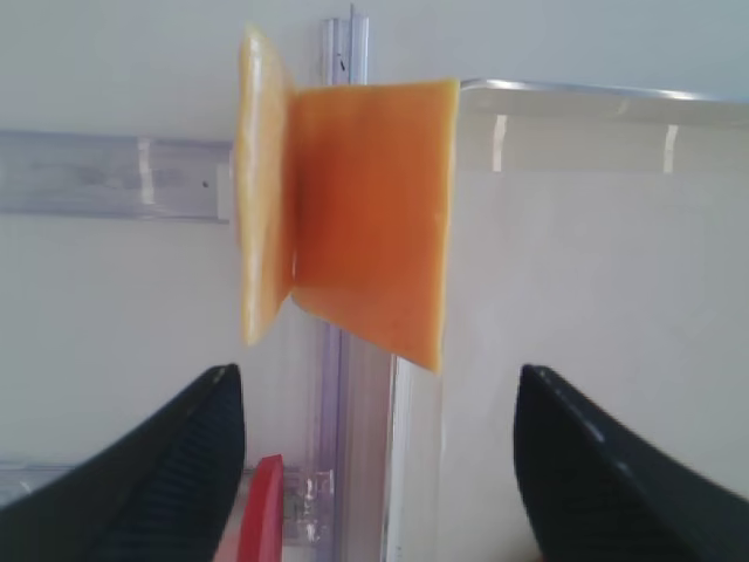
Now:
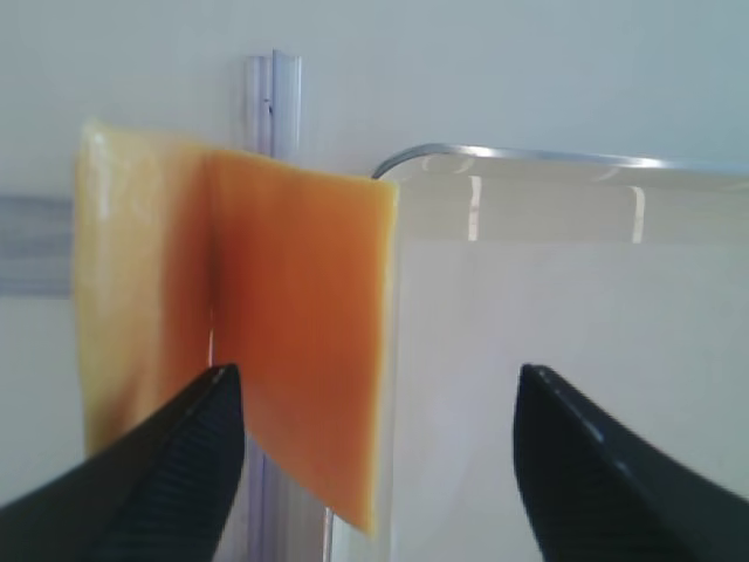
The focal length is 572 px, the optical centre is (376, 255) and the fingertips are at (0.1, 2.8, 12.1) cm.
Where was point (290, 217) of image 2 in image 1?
[370, 127]
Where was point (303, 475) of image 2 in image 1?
[377, 335]
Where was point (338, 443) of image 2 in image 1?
[410, 298]
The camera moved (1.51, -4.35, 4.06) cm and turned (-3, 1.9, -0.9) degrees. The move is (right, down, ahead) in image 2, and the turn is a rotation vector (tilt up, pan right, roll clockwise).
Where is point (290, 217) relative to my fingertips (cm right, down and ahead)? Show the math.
Match in image 1: (370, 127)
Lens distortion: small
Corrected for the turn = (370, 127) rotated by (3, -1.9, 0.9) degrees = (353, 95)
Parallax in y = 95 − 217 = -122 px
Pixels from centre = 95 − 255 = -160 px
Depth = (focal length × move down − pixels from centre × move ahead) / parallax = (572 × (-4.35) − (-160) × 4.06) / (-122) = (-2488.2 − (-649.6)) / (-122) = -1838.6 / (-122) = 15.1 cm
Right of the camera = (x − centre x) × depth / focal length = (290 − 376) × 15.1 / 572 = -2.3 cm
Down from the camera = (y − centre y) × depth / focal length = (217 − 255) × 15.1 / 572 = -1.0 cm
Offset = (right, down, depth) − fingertips = (-2.3, -1.0, 15.1) − (0.1, 2.8, 12.1) = (-2.4, -3.8, 3.0) cm
Between the fingers? no
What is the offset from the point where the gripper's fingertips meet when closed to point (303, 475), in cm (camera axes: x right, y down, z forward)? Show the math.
Match in image 1: (377, 335)
Lens distortion: small
Corrected for the turn = (377, 335) rotated by (3, -1.9, 0.9) degrees = (357, 305)
Parallax in y = 305 − 475 = -170 px
Pixels from centre = 305 − 255 = 50 px
Depth = (focal length × move down − pixels from centre × move ahead) / parallax = (572 × (-4.35) − 50 × 4.06) / (-170) = (-2488.2 − 203) / (-170) = -2691.2 / (-170) = 15.8 cm
Right of the camera = (x − centre x) × depth / focal length = (303 − 376) × 15.8 / 572 = -2.0 cm
Down from the camera = (y − centre y) × depth / focal length = (475 − 255) × 15.8 / 572 = 6.1 cm
Offset = (right, down, depth) − fingertips = (-2.0, 6.1, 15.8) − (0.1, 2.8, 12.1) = (-2.1, 3.3, 3.7) cm
Between the fingers? no
